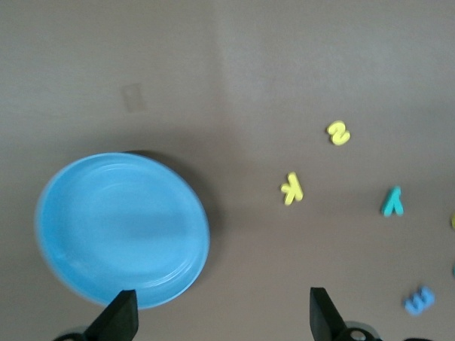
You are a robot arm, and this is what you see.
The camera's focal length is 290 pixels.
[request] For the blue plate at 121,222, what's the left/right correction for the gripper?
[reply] It comes to 5.5 inches to the left.
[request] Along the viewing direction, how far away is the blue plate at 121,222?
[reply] About 14.0 inches.
